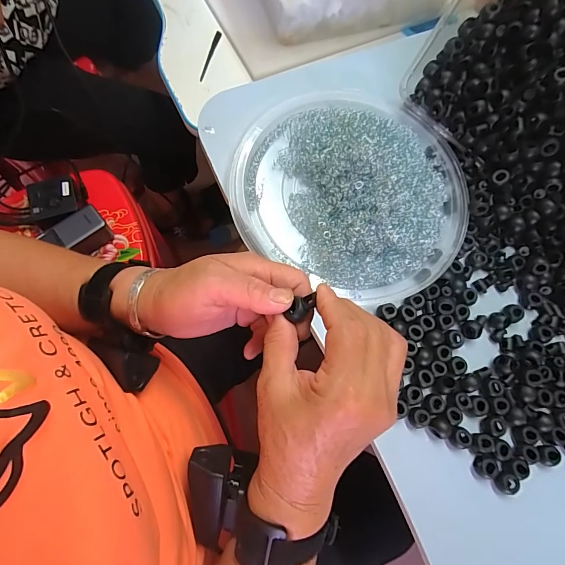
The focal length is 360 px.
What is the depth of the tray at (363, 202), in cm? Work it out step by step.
Edge pixels: (228, 202), (468, 202)
Real span ≈ 23.7 cm
Apparent span = 468 − 228 = 240 px
Distance = focal length × real span ÷ apparent span = 360 × 23.7 ÷ 240 = 35.5 cm
